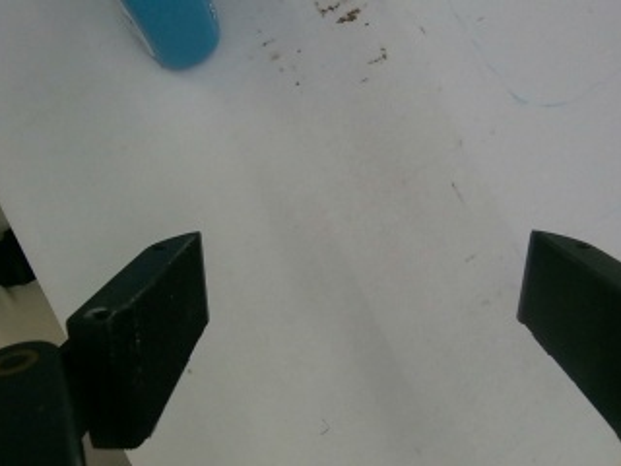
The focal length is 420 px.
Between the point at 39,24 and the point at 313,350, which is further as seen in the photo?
the point at 39,24

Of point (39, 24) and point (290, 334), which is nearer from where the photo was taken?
point (290, 334)

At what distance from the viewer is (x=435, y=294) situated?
24.4 centimetres

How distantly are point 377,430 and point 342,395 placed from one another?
0.027m

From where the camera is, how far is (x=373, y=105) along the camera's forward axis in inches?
10.15

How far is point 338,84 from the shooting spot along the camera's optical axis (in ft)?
0.851

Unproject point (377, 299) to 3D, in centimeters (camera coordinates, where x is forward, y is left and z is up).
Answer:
(24.3, -3.9, -3.9)

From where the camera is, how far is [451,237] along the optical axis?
0.248 metres

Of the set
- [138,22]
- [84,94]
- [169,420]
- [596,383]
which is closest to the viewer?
[596,383]

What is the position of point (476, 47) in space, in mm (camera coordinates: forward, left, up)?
(264, -106, 118)

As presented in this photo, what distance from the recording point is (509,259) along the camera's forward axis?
0.809 feet

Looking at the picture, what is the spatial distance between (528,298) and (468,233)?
159 millimetres

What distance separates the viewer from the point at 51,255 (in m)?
0.246

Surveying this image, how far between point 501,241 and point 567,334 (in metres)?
0.177

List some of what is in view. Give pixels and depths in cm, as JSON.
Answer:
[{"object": "bottle", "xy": [171, 30], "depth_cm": 22.1}]

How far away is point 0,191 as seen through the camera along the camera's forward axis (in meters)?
0.250

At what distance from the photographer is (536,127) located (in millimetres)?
257

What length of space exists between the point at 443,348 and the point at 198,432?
145 millimetres
